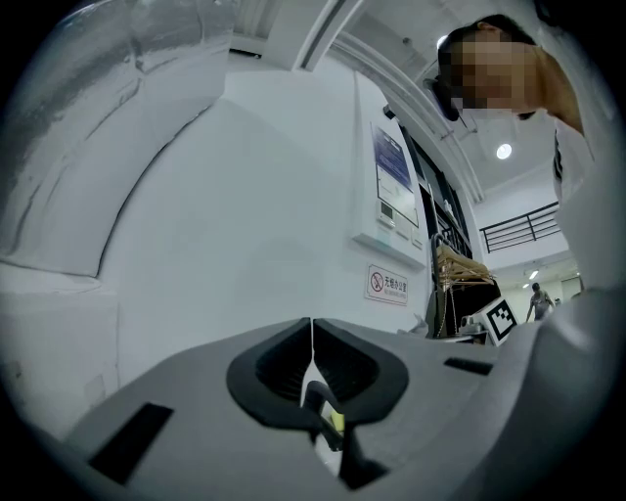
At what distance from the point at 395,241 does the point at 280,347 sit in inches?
21.37

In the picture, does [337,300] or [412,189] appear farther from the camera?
[412,189]

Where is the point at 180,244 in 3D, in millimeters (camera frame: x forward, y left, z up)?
(247, 270, 7)

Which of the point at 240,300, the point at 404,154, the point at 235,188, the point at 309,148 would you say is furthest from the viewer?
the point at 404,154

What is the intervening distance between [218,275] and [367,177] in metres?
0.580

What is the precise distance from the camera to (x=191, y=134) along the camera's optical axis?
0.291 m

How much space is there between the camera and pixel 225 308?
0.262m

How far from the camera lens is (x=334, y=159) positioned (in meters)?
0.526

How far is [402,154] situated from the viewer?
2.681 feet

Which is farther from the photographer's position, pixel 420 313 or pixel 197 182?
pixel 420 313

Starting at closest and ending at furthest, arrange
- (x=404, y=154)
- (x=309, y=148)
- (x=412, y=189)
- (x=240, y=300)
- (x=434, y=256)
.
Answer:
(x=240, y=300) < (x=309, y=148) < (x=434, y=256) < (x=412, y=189) < (x=404, y=154)

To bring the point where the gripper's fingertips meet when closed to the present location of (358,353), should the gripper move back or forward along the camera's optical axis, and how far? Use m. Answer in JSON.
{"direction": "back", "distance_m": 0.052}

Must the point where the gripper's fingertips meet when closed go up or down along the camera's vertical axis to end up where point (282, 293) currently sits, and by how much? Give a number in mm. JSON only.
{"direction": "down", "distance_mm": 50}

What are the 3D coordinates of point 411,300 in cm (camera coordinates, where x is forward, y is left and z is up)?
(53.6, -42.4, -22.6)

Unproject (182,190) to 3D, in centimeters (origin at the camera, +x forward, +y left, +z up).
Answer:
(26.5, 29.7, 13.3)

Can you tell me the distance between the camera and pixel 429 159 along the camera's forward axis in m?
3.194

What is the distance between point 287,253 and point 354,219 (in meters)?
0.257

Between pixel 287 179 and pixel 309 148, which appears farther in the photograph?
pixel 309 148

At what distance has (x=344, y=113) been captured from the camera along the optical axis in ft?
2.322

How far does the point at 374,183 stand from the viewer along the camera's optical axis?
0.531 meters

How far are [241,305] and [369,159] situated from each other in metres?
0.718

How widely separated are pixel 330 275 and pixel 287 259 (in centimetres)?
12.6

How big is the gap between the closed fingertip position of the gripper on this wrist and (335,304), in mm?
294

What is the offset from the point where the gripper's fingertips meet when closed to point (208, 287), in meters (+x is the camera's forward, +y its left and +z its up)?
(0.148, 0.214, -0.026)

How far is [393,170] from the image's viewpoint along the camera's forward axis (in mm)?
652

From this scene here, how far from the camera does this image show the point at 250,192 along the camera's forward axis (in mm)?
344

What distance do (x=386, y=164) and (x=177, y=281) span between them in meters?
0.899
